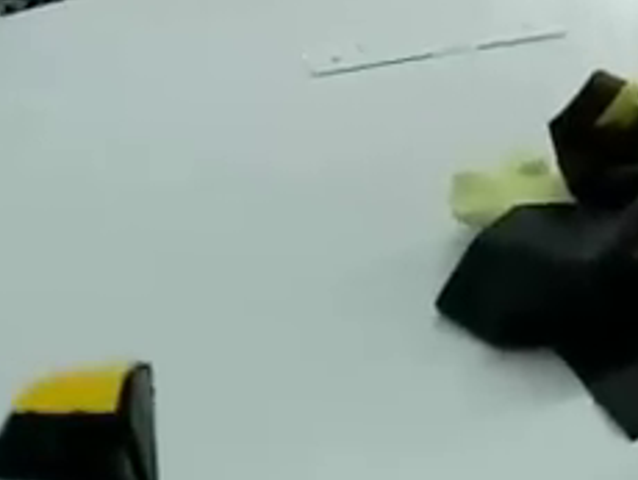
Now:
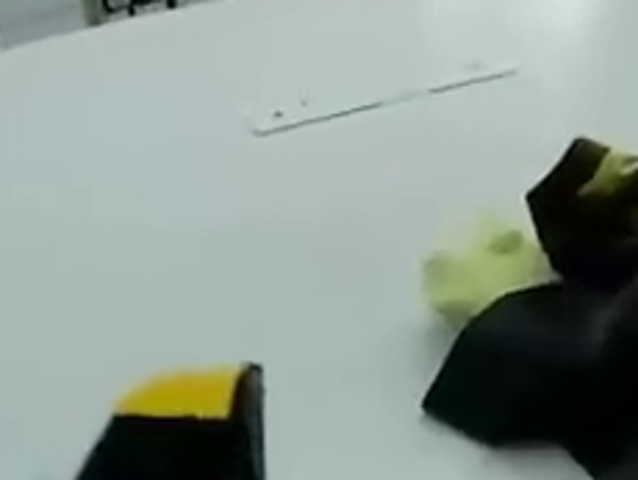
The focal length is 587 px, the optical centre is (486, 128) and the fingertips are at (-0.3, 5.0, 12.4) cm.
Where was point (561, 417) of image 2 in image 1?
[561, 329]
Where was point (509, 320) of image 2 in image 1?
[520, 231]
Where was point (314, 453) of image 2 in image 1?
[332, 344]
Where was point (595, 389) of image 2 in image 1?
[594, 302]
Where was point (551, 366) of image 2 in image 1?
[555, 278]
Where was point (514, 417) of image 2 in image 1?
[516, 326]
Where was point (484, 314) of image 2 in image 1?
[498, 223]
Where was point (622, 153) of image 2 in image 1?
out of view
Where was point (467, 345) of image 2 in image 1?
[480, 250]
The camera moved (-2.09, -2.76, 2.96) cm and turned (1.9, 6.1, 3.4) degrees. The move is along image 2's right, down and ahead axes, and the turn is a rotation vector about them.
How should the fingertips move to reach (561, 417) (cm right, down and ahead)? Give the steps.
In image 1: (561, 329)
Lens distortion: too large to triangulate
Depth by eye ≈ 24.5 cm
Right of the camera ≈ 3.5 cm
Down from the camera ≈ 13.3 cm
From the fingertips = (right, down, depth) - fingertips = (3.5, 13.3, 24.5) - (-0.3, 5.0, 12.4) = (3.8, 8.3, 12.1) cm
Between the fingers? no
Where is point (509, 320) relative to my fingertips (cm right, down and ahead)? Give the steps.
In image 1: (520, 231)
Lens distortion: too large to triangulate
Depth by eye ≈ 25.3 cm
Right of the camera ≈ 1.0 cm
Down from the camera ≈ 8.6 cm
From the fingertips = (right, down, depth) - fingertips = (1.0, 8.6, 25.3) - (-0.3, 5.0, 12.4) = (1.3, 3.6, 12.9) cm
Between the fingers? no
